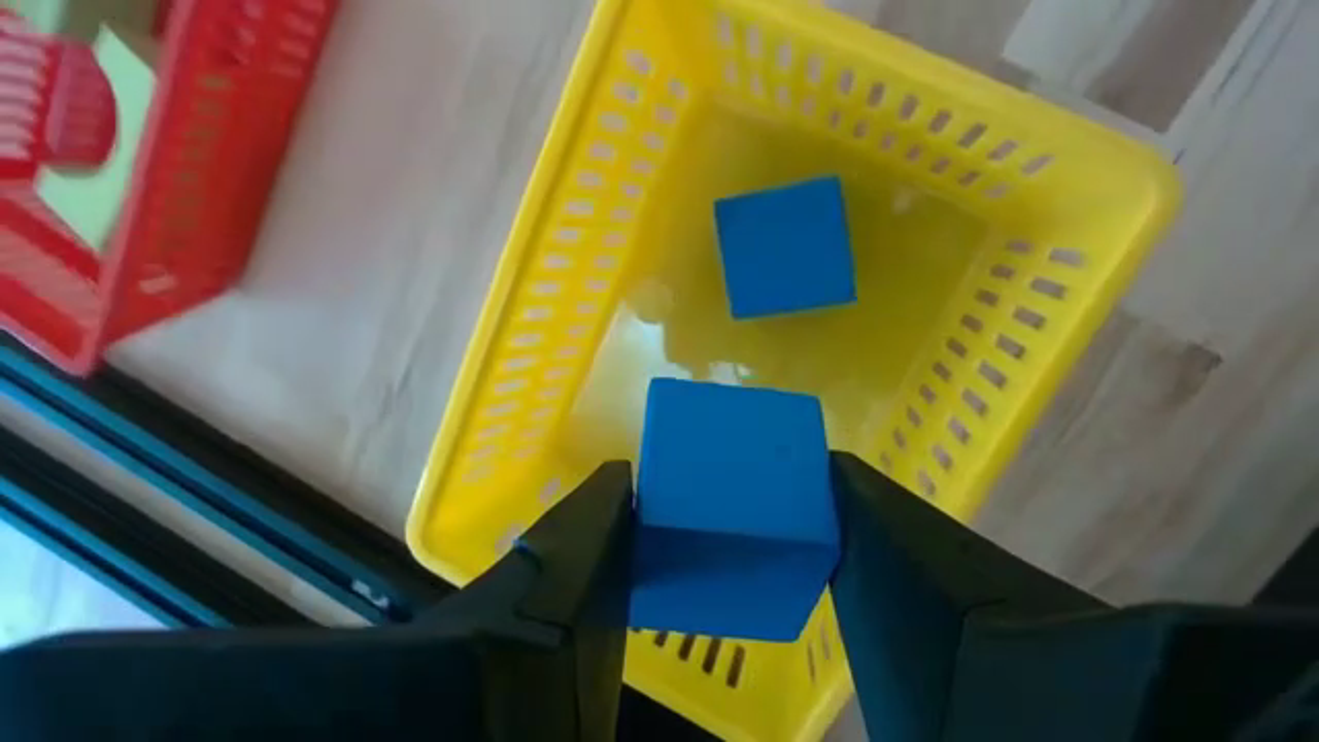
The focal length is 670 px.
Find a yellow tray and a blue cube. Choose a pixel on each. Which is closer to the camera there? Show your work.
Yellow tray: pixel (516, 413), depth: about 18.3 cm
Blue cube: pixel (734, 506), depth: about 9.2 cm
Depths: 9.2 < 18.3
Closer to the camera: blue cube
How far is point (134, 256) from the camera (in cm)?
18.3
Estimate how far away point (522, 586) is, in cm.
6.5
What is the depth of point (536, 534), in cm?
7.7
